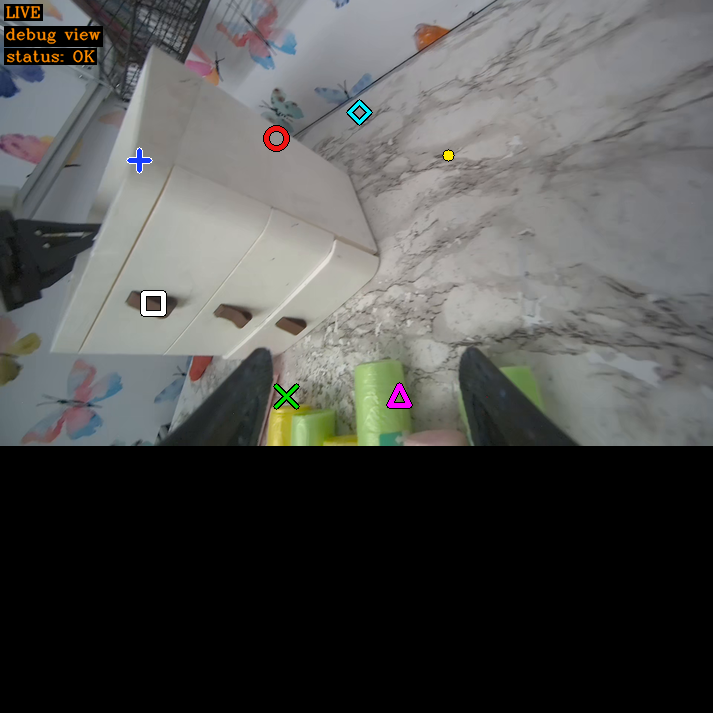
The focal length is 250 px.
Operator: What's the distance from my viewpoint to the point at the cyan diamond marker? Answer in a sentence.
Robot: The point at the cyan diamond marker sits about 19 inches away.
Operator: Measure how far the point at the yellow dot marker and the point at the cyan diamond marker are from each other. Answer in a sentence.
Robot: That's roughly 9 inches.
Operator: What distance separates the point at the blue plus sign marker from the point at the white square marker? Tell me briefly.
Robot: Around 5 inches.
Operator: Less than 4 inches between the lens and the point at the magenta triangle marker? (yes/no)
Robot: No.
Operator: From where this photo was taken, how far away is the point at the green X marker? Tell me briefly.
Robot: 14 inches.
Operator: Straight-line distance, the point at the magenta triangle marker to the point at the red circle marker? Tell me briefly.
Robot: roughly 12 inches
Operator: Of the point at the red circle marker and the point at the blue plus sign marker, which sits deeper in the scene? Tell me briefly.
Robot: Farther: the point at the red circle marker
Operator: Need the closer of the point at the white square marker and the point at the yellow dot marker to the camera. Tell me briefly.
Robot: The point at the white square marker.
